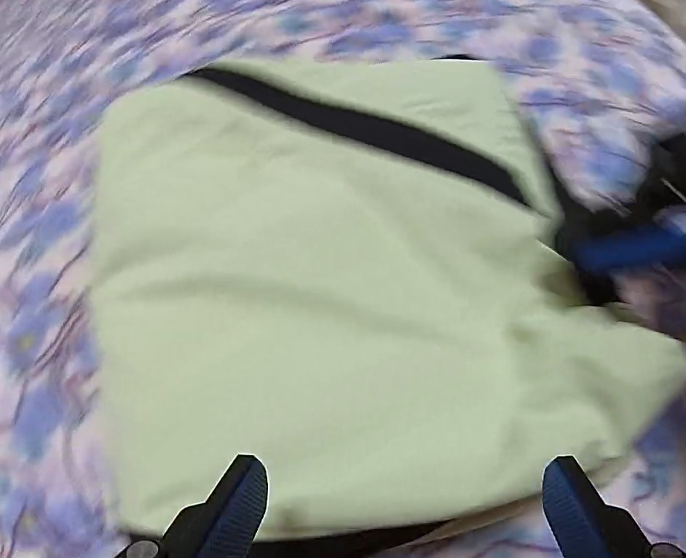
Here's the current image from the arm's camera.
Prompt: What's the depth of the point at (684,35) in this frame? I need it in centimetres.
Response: 67.6

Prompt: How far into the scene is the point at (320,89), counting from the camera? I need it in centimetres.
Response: 28.3

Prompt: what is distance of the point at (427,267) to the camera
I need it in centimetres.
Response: 22.3

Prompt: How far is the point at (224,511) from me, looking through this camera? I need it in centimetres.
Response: 9.0

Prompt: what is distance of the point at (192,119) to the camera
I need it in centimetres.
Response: 26.9

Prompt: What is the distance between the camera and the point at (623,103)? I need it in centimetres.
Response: 32.0

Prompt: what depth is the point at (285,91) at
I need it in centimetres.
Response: 28.1

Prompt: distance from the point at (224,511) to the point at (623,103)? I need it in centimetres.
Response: 41.5

